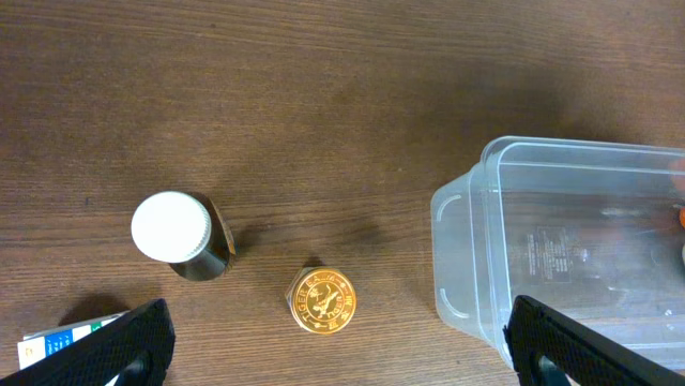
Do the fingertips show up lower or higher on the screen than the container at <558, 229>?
lower
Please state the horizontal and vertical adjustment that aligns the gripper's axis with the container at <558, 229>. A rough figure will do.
8 in to the right, 4 in down
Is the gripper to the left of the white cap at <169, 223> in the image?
no
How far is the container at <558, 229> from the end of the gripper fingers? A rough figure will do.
approx. 12 in
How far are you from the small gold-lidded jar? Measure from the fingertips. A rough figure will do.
approx. 5 in
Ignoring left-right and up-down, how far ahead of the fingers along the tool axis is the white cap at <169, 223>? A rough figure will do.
approx. 2 in
